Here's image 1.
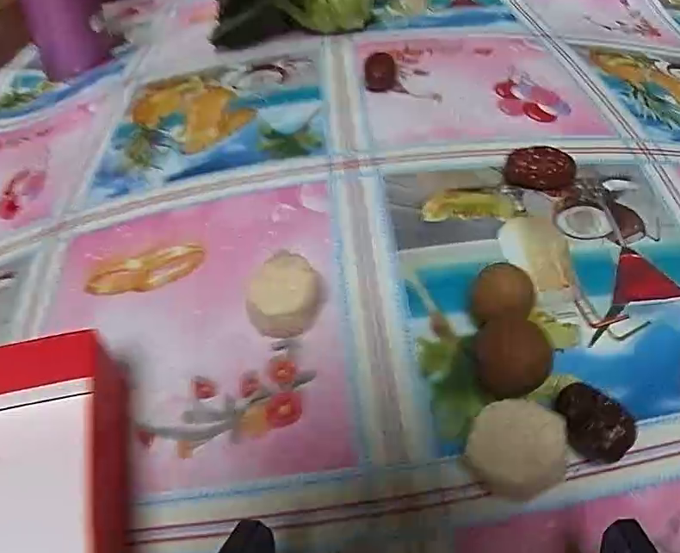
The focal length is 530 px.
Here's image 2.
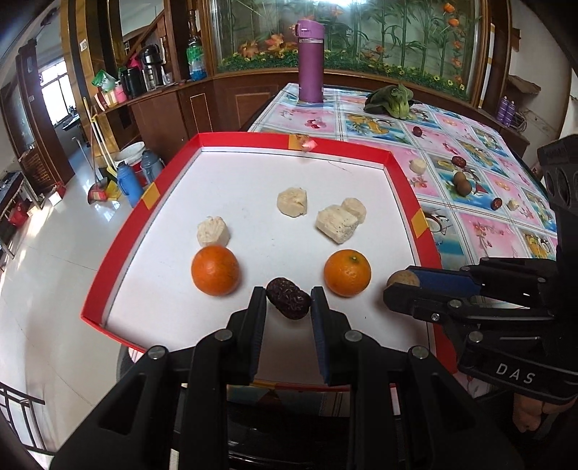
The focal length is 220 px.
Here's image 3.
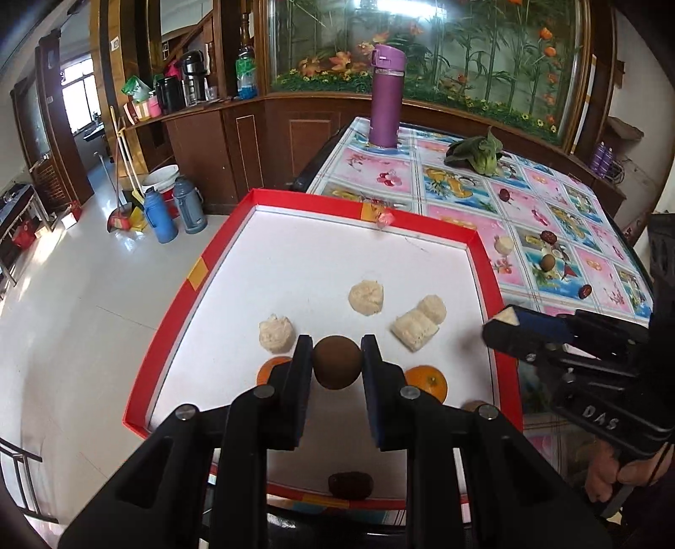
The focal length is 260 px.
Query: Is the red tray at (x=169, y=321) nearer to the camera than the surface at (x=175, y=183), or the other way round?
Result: the red tray at (x=169, y=321)
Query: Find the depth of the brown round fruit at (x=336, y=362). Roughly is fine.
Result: 0.10 m
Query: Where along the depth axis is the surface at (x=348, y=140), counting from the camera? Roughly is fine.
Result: 0.47 m
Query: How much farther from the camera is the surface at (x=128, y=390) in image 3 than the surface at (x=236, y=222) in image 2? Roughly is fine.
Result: 0.60 m
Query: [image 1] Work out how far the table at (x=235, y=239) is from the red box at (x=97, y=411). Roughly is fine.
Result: 0.09 m
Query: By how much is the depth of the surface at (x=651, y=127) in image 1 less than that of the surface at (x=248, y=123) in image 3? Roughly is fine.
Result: 0.92 m
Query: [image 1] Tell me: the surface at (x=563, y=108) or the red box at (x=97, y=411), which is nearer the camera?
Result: the red box at (x=97, y=411)
